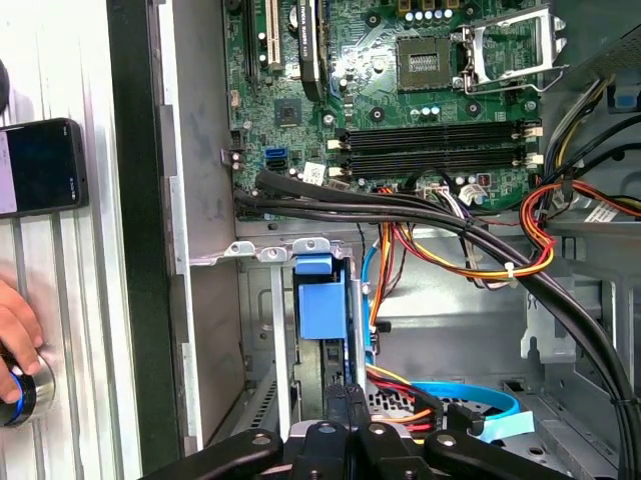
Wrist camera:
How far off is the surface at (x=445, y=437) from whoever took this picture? approx. 109 millimetres
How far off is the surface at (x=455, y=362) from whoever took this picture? approx. 339 millimetres
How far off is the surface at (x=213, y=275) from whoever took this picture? approx. 286 millimetres
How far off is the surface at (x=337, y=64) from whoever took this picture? approx. 317 millimetres
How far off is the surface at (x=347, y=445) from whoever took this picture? approx. 109 millimetres
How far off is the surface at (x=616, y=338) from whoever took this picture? approx. 227 millimetres
